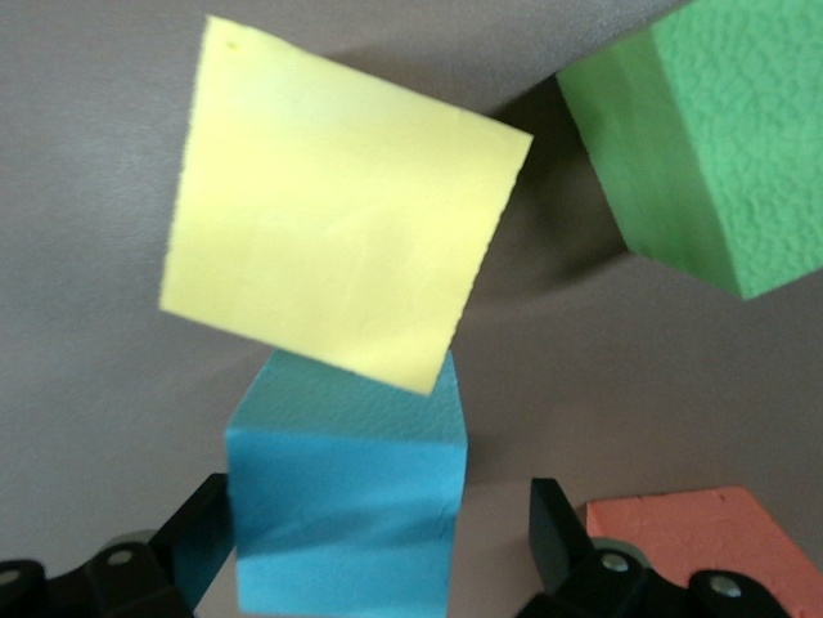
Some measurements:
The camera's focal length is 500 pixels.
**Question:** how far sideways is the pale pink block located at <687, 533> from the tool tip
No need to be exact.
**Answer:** right 0.11 metres

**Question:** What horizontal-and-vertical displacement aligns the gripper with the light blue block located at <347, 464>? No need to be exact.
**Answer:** left 0.01 metres, up 0.03 metres

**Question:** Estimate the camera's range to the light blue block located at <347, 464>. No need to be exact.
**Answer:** ~0.12 metres

